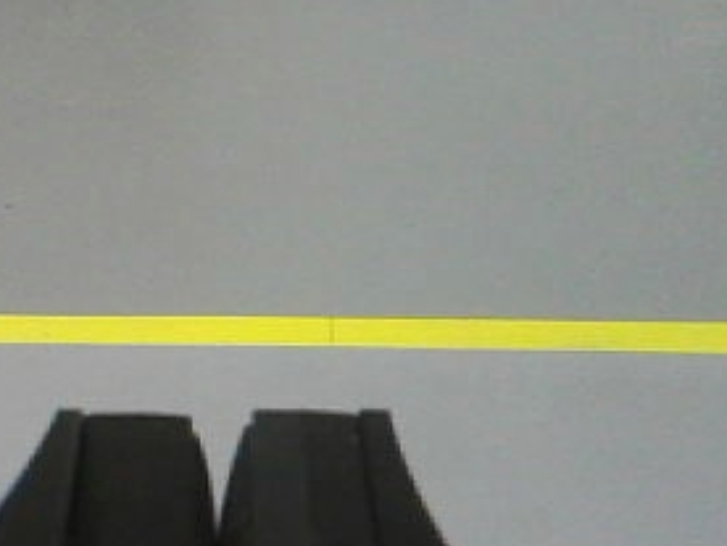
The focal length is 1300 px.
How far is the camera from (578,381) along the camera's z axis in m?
1.474

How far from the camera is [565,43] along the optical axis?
6.999 feet

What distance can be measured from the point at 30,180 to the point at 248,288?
1.337 ft

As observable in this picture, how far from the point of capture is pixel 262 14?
7.277 ft

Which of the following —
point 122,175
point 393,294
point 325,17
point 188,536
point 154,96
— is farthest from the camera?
point 325,17

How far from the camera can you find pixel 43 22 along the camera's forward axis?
2.204 meters

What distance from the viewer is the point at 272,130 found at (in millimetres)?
1909

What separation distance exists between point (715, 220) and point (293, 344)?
1.951ft

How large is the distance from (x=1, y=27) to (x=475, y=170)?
2.976 ft

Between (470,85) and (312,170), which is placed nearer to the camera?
(312,170)

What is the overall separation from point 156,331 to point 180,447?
143.9 centimetres

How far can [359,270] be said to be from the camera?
1.632 metres

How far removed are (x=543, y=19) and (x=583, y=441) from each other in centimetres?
101.1

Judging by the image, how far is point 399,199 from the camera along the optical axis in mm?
1760

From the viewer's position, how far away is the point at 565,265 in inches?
64.91

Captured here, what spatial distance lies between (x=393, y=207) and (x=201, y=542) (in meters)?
1.650

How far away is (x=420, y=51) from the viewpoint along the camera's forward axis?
2.106 meters

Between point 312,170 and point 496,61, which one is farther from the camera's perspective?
point 496,61

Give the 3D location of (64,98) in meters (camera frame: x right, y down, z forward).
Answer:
(-0.467, -0.271, 1.982)

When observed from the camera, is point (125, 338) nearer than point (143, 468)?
No

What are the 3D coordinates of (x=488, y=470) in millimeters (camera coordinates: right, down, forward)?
(124, 199, 1358)

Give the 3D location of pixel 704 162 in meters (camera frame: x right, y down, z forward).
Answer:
(0.465, -0.155, 1.842)

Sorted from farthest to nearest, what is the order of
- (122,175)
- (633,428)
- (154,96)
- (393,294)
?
1. (154,96)
2. (122,175)
3. (393,294)
4. (633,428)
